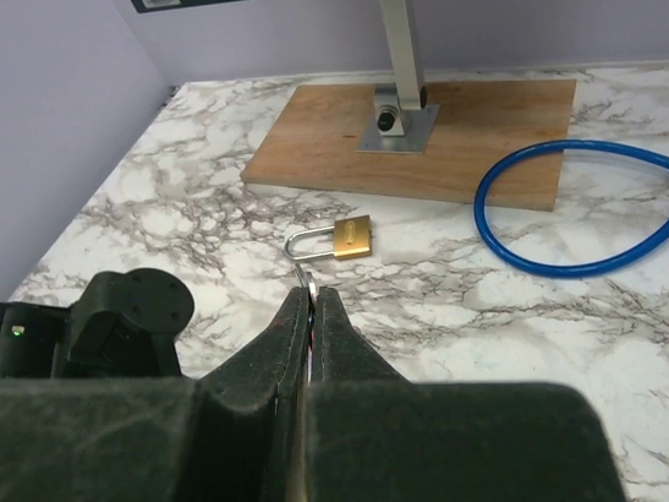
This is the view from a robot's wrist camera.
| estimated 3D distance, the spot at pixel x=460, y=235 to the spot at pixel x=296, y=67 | 49.8 centimetres. |
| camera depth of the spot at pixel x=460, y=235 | 55.4 centimetres. |
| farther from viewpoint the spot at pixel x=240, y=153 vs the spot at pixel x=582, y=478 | The spot at pixel x=240, y=153. |
